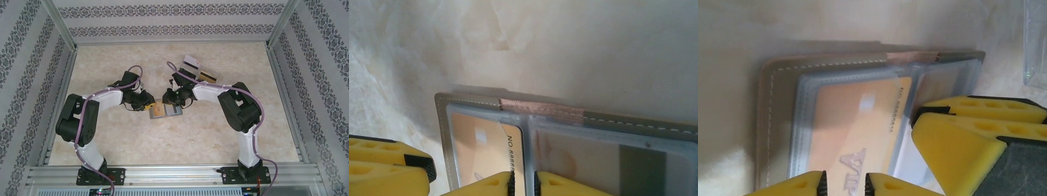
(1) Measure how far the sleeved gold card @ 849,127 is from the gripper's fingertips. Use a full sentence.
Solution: Distance from the claw tips to the sleeved gold card @ 849,127 is estimated at 1.1 inches.
